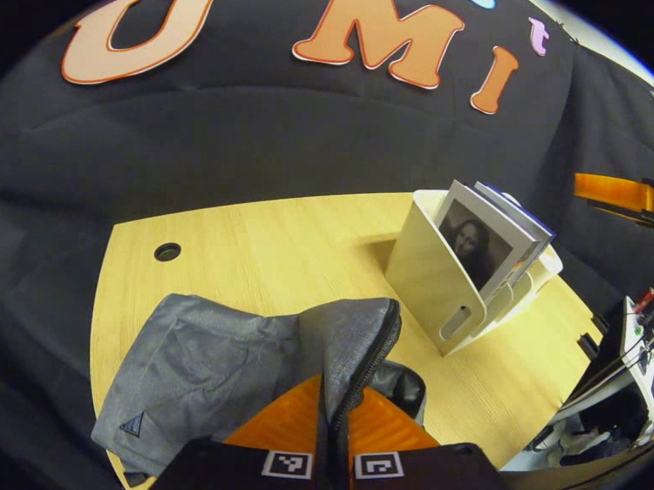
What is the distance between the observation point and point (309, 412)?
0.092 meters

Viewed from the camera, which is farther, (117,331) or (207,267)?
(207,267)

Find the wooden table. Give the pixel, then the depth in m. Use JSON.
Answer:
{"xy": [296, 241], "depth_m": 0.568}

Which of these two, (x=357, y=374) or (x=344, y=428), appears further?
(x=357, y=374)

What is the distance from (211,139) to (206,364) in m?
0.472

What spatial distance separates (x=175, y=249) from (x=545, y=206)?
1.470m

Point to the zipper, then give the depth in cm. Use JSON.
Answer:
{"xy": [371, 368], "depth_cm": 11.7}

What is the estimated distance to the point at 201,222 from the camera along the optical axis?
1.873ft

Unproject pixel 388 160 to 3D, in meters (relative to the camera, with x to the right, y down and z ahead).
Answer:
(0.169, -0.272, 0.713)

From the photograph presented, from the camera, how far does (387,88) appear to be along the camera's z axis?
1.714ft

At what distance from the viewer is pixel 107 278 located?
0.397 metres

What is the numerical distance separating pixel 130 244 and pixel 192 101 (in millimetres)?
361

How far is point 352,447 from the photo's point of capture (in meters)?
0.068

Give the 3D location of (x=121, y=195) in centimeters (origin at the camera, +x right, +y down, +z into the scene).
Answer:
(-46.4, -14.2, 48.0)

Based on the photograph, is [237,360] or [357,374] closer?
[357,374]

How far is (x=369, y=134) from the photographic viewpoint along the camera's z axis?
24.63 inches

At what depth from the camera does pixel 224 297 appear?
419 millimetres

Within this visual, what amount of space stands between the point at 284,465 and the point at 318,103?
0.619 m

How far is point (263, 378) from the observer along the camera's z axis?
29.0 centimetres

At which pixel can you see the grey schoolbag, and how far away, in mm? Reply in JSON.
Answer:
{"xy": [229, 368], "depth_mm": 293}
